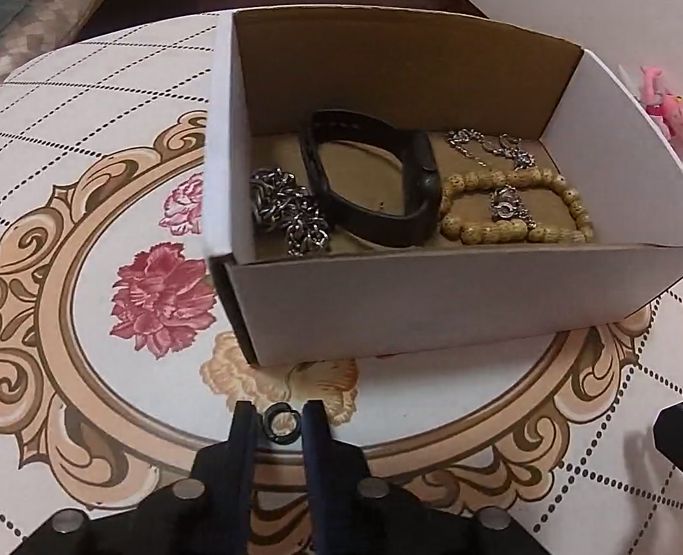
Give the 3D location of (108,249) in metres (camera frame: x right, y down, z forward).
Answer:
(-0.098, -0.014, 0.148)

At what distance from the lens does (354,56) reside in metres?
0.151

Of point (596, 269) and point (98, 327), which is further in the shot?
point (98, 327)

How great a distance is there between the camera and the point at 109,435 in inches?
4.43

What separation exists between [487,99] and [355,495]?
18.6 cm

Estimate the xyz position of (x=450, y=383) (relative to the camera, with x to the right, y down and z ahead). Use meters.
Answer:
(0.040, 0.037, 0.136)

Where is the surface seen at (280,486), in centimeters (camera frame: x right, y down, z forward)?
(-1.8, 6.7, 11.3)

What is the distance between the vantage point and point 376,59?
0.504 feet

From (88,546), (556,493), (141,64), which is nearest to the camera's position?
(88,546)

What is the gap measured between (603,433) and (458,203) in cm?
11.9

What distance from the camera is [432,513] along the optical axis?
0.073 m

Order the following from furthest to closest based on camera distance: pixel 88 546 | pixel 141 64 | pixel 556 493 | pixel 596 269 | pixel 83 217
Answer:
pixel 141 64 > pixel 83 217 > pixel 556 493 > pixel 596 269 > pixel 88 546

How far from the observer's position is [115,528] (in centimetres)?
6.0

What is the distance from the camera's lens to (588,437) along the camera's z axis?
13.0cm

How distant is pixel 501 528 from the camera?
6.4 cm

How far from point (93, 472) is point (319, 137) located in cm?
16.8

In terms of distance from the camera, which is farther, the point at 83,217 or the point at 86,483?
the point at 83,217

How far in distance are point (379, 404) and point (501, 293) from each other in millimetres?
56

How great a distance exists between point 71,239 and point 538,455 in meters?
0.216

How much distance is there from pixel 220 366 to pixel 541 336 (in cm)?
12.8

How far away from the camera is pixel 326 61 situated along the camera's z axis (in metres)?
0.151

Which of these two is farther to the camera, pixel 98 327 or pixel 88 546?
pixel 98 327

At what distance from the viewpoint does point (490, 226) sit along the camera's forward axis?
6.31 inches
